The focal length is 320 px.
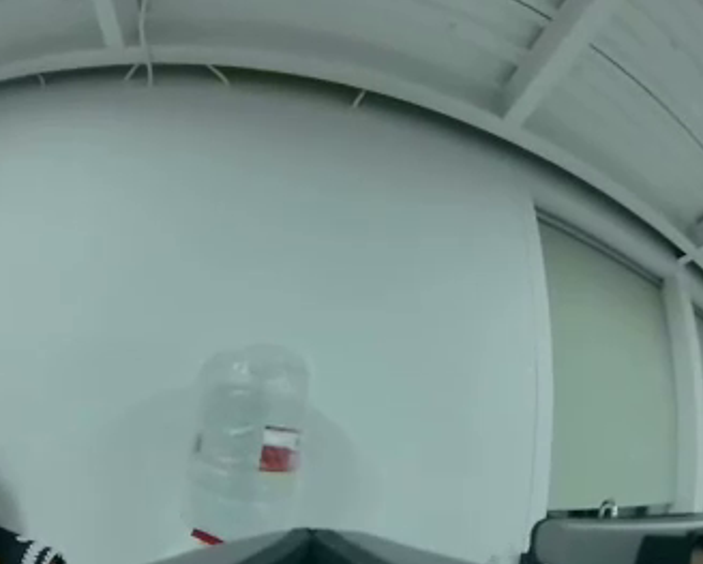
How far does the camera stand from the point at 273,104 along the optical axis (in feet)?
4.947

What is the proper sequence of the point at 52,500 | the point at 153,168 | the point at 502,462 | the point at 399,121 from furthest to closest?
the point at 399,121 → the point at 153,168 → the point at 502,462 → the point at 52,500

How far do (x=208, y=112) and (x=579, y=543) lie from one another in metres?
1.748

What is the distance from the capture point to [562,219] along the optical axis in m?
1.915

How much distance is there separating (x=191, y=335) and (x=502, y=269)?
1245 mm

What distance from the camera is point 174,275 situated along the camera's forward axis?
1.006m

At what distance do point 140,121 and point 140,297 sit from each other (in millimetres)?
916

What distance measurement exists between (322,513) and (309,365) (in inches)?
18.08

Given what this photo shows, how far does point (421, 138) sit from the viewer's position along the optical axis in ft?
5.344

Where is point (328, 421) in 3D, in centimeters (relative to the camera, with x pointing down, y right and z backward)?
(41.8, -6.4, -90.9)

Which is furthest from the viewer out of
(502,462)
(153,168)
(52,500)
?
(153,168)

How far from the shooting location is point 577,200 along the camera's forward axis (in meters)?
1.833

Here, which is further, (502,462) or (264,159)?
(264,159)

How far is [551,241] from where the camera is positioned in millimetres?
1819

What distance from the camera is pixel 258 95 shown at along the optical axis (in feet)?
4.982

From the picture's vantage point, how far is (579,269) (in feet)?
5.911

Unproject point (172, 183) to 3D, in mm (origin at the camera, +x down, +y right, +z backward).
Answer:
(-413, -676, -1176)

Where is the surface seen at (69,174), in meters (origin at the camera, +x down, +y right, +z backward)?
(-0.529, -1.145, -1.104)

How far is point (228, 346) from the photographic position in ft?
3.087

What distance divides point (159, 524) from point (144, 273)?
2.659 feet

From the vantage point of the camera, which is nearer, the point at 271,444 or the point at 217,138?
the point at 271,444

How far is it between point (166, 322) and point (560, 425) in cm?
169.8

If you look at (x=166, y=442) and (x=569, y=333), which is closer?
(x=166, y=442)
